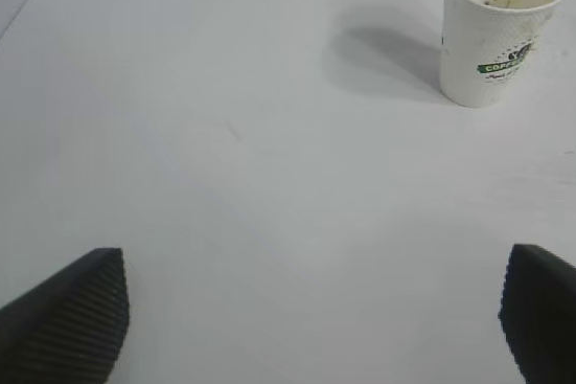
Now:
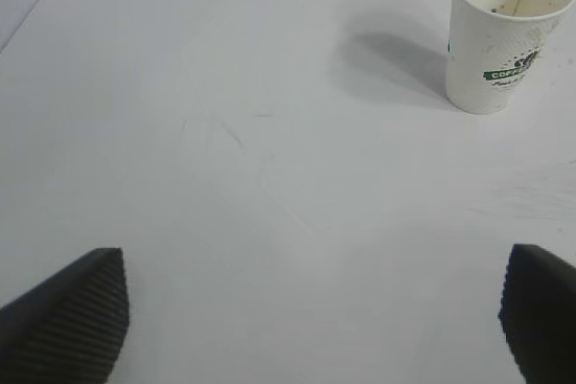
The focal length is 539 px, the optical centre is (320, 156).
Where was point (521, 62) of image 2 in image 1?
[514, 54]
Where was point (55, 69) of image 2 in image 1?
[47, 69]
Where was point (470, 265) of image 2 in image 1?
[467, 258]
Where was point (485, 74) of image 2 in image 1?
[479, 68]
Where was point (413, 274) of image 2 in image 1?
[410, 268]
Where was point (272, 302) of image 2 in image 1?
[270, 299]
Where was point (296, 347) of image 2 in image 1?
[295, 344]
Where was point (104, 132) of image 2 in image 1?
[97, 131]
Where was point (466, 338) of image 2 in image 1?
[465, 330]
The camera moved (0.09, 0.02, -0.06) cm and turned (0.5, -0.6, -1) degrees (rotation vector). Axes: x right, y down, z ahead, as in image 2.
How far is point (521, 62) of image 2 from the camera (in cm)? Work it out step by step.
Match in image 1: (514, 54)
Lens distortion: small
Without the rotation = (514, 54) rotated by (-0.5, 0.6, 1) degrees = (522, 62)
Parallax in x = 522 - 521 = 1 px, too small to triangulate
Depth by eye: about 40.2 cm
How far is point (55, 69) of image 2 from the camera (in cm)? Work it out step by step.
Match in image 1: (47, 69)
Lens distortion: small
Without the rotation = (47, 69) rotated by (-0.5, 0.6, 1) degrees = (56, 70)
Parallax in x = 56 - 55 = 1 px, too small to triangulate
Depth by eye: about 51.4 cm
